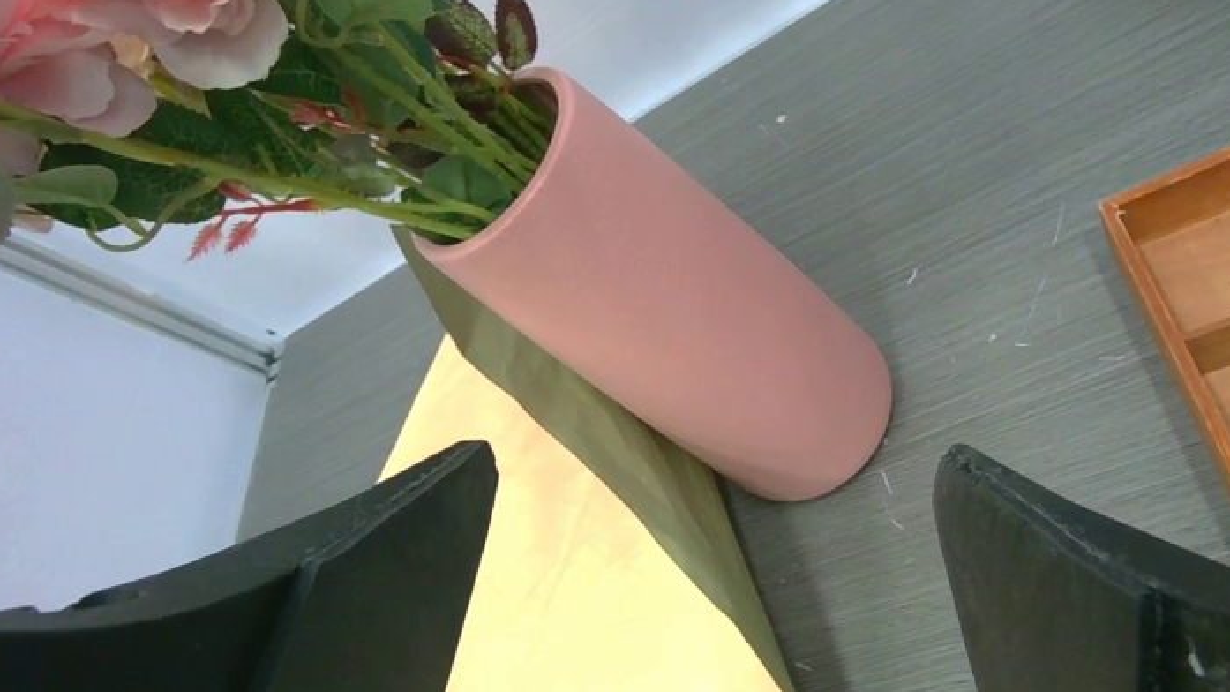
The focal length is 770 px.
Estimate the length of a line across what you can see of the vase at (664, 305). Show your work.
Physical span ≈ 10.0 cm
Opposite edges: (601, 389), (735, 213)
Span in pixels = √((735 − 601)² + (389 − 213)²) = 221 px
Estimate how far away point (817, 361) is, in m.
0.387
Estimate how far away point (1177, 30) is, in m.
0.464
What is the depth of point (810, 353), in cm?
38.3
